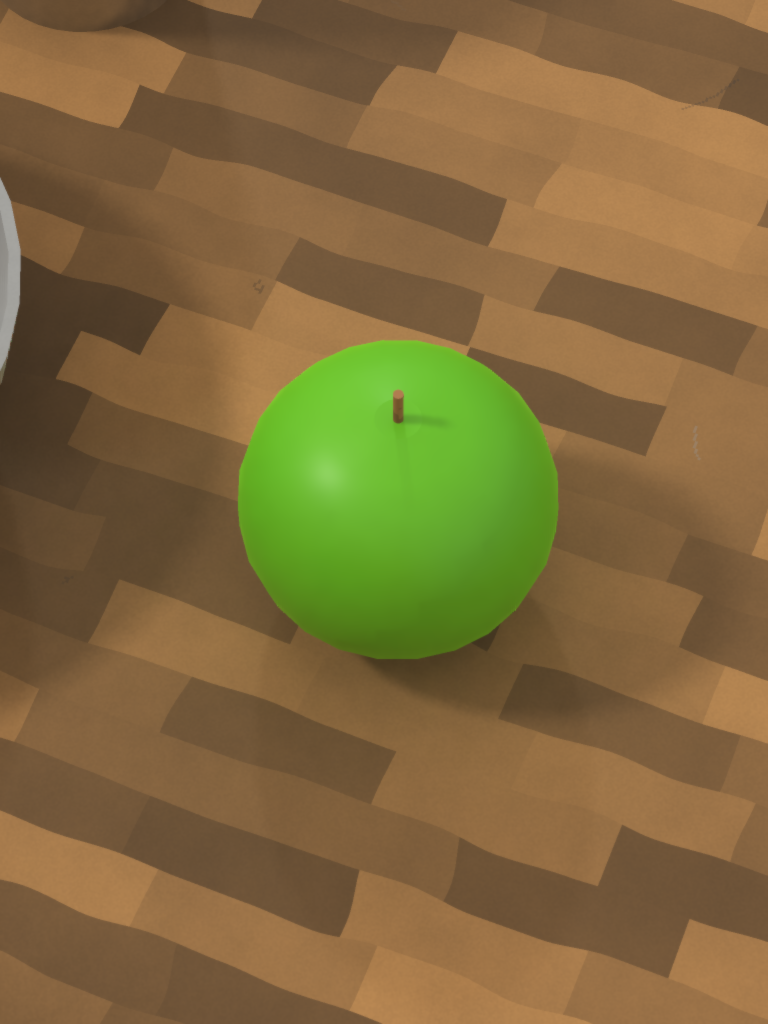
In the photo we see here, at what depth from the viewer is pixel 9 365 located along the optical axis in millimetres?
723

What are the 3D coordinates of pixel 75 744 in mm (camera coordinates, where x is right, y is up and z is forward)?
(-75, -57, 665)

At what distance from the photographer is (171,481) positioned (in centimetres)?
70.4

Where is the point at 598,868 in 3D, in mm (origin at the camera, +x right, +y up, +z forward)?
(51, -84, 647)

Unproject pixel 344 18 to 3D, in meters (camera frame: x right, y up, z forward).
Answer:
(-0.011, 0.142, 0.785)

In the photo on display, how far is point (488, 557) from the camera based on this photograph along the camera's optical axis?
2.064 ft

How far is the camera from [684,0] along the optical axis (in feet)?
2.59

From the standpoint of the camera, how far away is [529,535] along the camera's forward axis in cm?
63.7

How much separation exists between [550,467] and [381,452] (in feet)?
0.15

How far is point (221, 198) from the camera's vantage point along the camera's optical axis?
0.75 meters

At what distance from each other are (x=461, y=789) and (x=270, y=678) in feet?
0.18

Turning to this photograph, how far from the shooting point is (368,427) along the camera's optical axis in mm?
627

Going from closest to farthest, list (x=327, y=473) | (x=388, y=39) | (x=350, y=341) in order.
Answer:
1. (x=327, y=473)
2. (x=350, y=341)
3. (x=388, y=39)

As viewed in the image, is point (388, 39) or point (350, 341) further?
point (388, 39)

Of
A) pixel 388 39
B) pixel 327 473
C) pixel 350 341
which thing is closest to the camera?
pixel 327 473

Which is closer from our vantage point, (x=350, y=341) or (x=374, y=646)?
(x=374, y=646)

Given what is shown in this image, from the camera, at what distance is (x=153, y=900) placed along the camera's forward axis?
64.3cm

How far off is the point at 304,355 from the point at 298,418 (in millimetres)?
91

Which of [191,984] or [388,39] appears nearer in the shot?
[191,984]

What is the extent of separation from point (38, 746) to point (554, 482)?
0.14 metres

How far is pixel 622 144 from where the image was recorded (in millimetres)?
761

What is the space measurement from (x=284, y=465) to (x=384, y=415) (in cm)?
2.6

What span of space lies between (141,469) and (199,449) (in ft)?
0.05
